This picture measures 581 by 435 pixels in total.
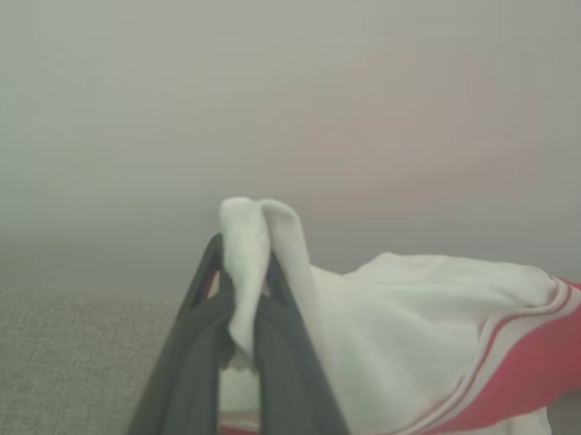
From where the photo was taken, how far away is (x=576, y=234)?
438mm

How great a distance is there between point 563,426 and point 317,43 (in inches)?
11.90

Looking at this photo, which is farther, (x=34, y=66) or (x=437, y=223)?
(x=437, y=223)

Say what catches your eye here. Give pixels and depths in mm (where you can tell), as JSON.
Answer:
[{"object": "garment", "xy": [456, 327]}, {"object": "pale wall", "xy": [57, 94], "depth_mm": 306}]

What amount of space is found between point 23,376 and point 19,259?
25.4cm

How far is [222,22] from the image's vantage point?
28.6 cm

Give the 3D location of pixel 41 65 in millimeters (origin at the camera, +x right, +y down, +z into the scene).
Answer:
(-189, -116, 291)

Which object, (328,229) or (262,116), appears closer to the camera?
(262,116)

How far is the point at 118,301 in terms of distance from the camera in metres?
0.245

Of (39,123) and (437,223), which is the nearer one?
(39,123)

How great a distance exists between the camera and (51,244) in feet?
1.279

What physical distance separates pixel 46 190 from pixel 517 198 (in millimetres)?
439

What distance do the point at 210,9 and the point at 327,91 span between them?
0.106m

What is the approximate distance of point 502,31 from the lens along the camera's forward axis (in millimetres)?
308

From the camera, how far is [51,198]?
1.188 ft

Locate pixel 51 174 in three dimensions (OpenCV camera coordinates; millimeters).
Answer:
(-213, -39, 347)

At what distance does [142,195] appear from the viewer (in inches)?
14.48

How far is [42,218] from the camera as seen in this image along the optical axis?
0.373 metres
